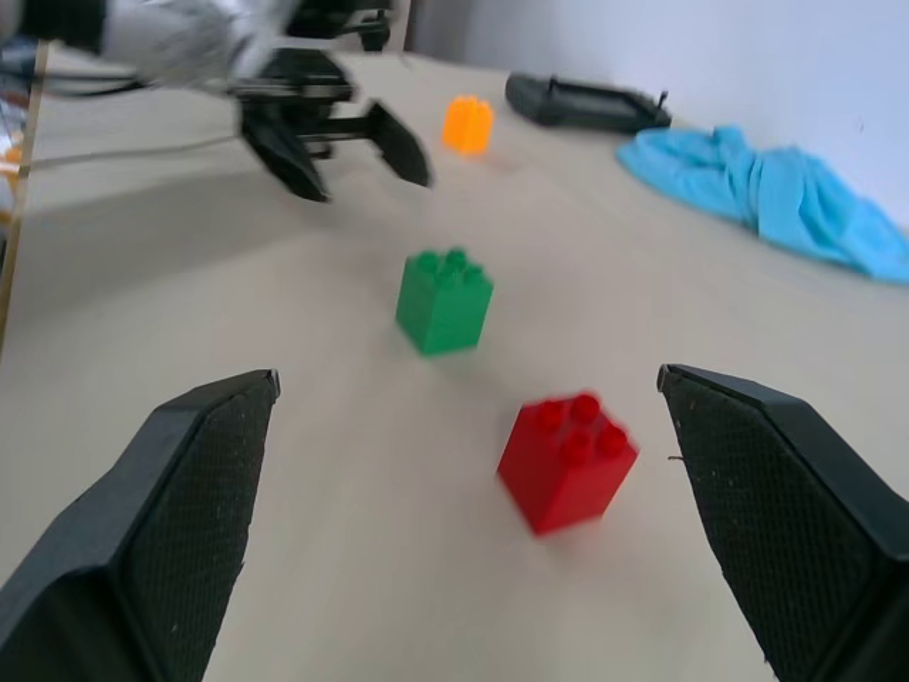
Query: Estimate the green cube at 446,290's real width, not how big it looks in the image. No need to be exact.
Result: roughly 43 millimetres
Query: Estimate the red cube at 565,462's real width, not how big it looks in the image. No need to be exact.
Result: roughly 50 millimetres
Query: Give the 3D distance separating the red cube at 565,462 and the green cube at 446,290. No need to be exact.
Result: roughly 100 millimetres
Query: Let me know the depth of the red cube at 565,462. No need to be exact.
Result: roughly 189 millimetres
